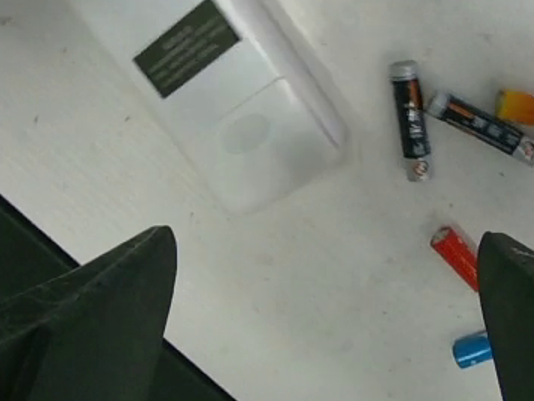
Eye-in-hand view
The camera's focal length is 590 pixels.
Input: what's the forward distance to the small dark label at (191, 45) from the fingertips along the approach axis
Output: 7.5 cm.
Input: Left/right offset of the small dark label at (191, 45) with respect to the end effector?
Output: Probably 4.5 cm to the left.
